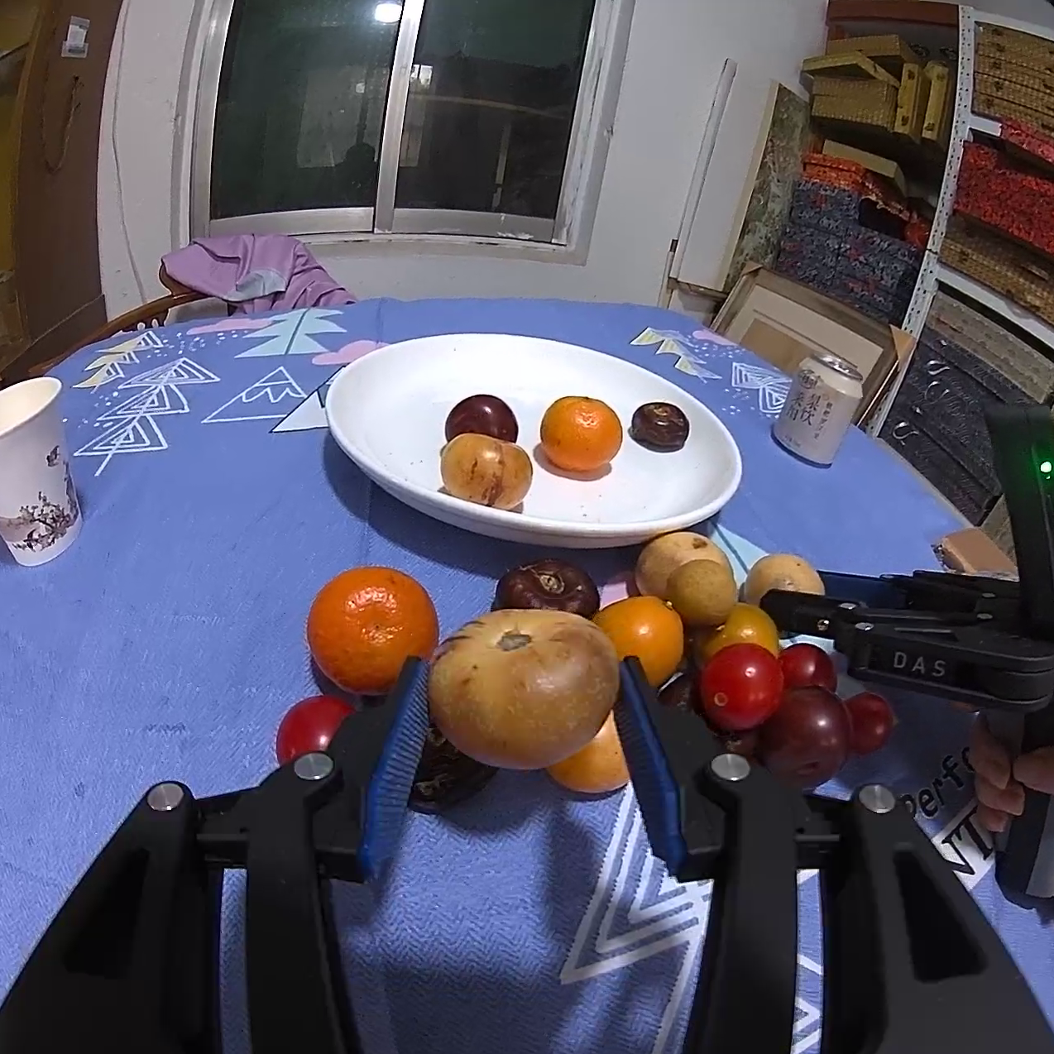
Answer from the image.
the tan fruit seen at column 525, row 685 → the white plate seen at column 387, row 404 length: 0.264 m
the dark wrinkled fruit seen at column 543, row 584 → the drink can seen at column 824, row 397 length: 0.319 m
the tan fruit seen at column 525, row 685 real width: 0.042 m
the dark wrinkled fruit seen at column 543, row 584 depth from viewpoint: 0.208 m
the drink can seen at column 824, row 397 z-depth: 0.358 m
